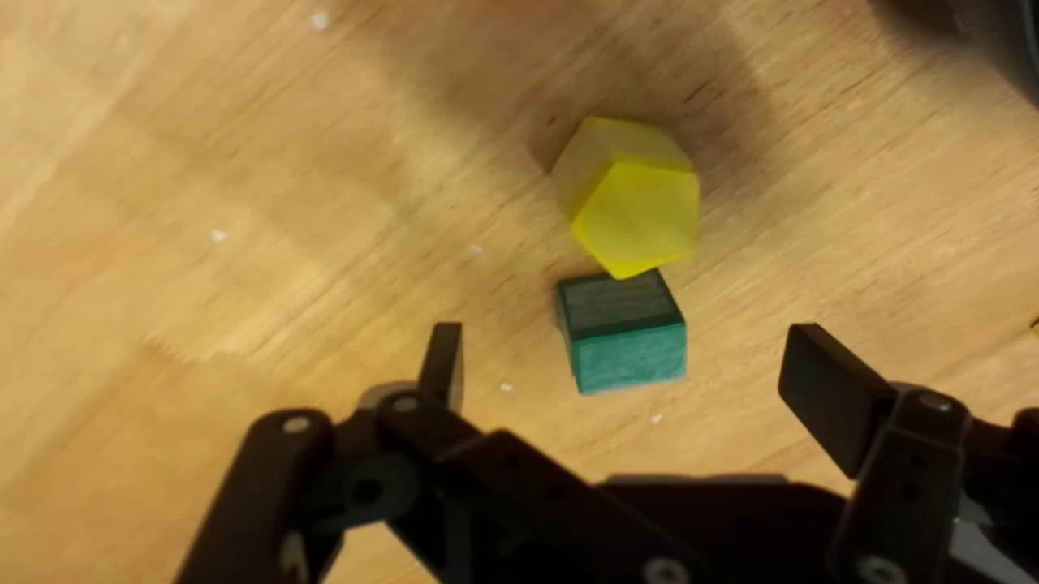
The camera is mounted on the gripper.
**Looking at this image, is the yellow five-sided block located at (626,181) narrow enough for a gripper whose fingers open to 70 millimetres? Return a boolean.**
true

**To be placed on the yellow five-sided block located at (626,181), does the green block located at (622,319) have to go down or up in the frame?**
up

